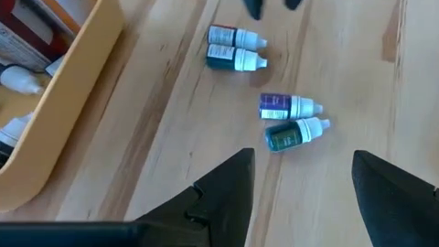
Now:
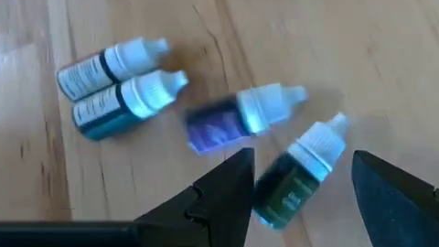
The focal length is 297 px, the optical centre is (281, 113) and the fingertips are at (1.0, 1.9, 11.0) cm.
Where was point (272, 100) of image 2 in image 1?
[306, 107]
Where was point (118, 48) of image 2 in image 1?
[245, 32]
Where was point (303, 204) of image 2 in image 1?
[290, 146]
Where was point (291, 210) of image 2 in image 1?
[284, 145]
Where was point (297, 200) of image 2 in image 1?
[289, 142]
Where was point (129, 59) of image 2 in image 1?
[246, 40]
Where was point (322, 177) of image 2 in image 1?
[305, 141]
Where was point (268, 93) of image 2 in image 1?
[305, 102]
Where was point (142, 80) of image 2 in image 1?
[247, 53]
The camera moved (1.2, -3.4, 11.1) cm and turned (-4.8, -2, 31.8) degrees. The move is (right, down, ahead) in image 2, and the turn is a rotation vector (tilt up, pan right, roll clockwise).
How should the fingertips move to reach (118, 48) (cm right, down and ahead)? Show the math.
Same point in image 1: (245, 32)
Lens distortion: small
Without the rotation = (245, 32) rotated by (4.8, 2, -31.8) degrees = (210, 36)
Parallax in x = 210 - 118 = 92 px
Pixels from centre = 210 - 281 = -71 px
Depth = (focal length * move right - pixels from centre * move ahead) / parallax = (297 * 1.2 - (-71) * 11.1) / 92 = (356.4 - (-788.1)) / 92 = 1144.5 / 92 = 12.4 cm
Right of the camera = (x - centre x) * depth / focal length = (118 - 281) * 12.4 / 297 = -6.8 cm
Down from the camera = (y - centre y) * depth / focal length = (48 - 113) * 12.4 / 297 = -2.7 cm
Offset = (right, down, depth) - fingertips = (-6.8, -2.7, 12.4) - (1.0, 1.9, 11.0) = (-7.8, -4.6, 1.4) cm
Would closing now pinch that exact spot? no
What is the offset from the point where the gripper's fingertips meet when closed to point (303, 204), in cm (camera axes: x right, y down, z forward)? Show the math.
Same point in image 1: (290, 146)
Lens distortion: small
Without the rotation = (290, 146) rotated by (4.8, 2, -31.8) degrees = (309, 110)
Parallax in y = 110 - 204 = -94 px
Pixels from centre = 110 - 113 = -3 px
Depth = (focal length * move down - pixels from centre * move ahead) / parallax = (297 * (-3.4) - (-3) * 11.1) / (-94) = (-1009.8 - (-33.3)) / (-94) = -976.5 / (-94) = 10.4 cm
Right of the camera = (x - centre x) * depth / focal length = (303 - 281) * 10.4 / 297 = 0.8 cm
Down from the camera = (y - centre y) * depth / focal length = (204 - 113) * 10.4 / 297 = 3.2 cm
Offset = (right, down, depth) - fingertips = (0.8, 3.2, 10.4) - (1.0, 1.9, 11.0) = (-0.2, 1.3, -0.6) cm
Would closing now pinch that exact spot? maybe
